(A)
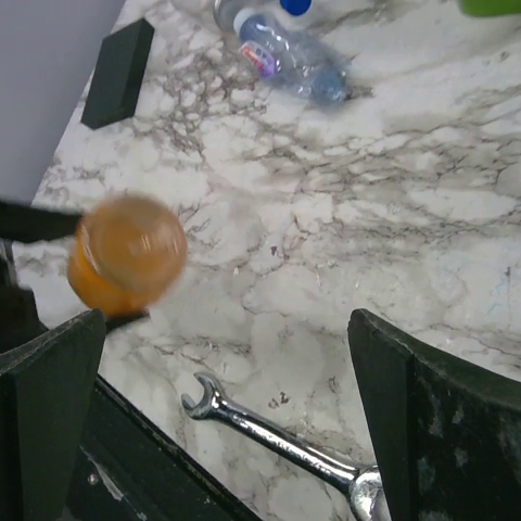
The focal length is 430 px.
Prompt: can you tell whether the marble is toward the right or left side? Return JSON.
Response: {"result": "right"}

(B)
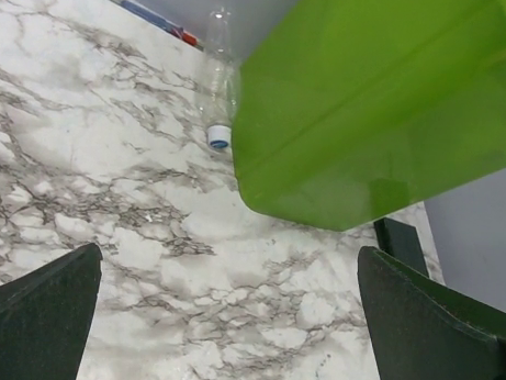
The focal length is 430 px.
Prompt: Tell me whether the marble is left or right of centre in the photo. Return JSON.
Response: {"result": "left"}

